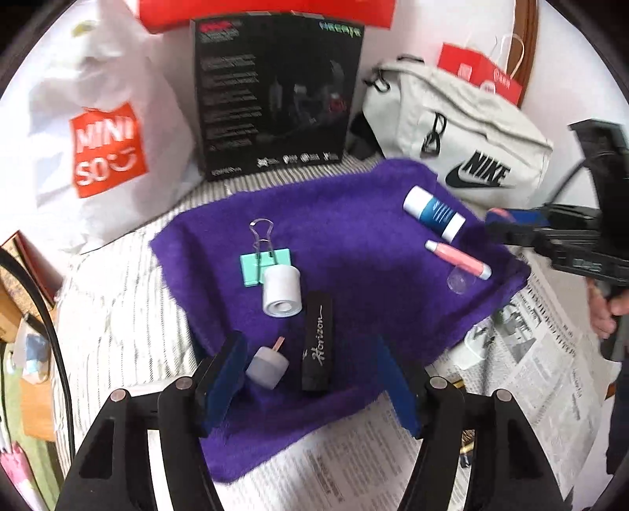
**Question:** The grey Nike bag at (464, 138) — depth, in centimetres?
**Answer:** 26.1 centimetres

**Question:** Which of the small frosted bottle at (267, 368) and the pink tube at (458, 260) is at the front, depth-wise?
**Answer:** the small frosted bottle

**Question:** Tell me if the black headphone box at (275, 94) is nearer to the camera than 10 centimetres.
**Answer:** no

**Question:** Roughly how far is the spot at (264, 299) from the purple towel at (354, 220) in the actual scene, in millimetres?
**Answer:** 147 millimetres

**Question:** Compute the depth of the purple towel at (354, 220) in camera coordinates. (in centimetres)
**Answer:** 26.6 centimetres

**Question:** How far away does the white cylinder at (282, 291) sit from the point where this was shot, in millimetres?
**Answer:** 173 millimetres

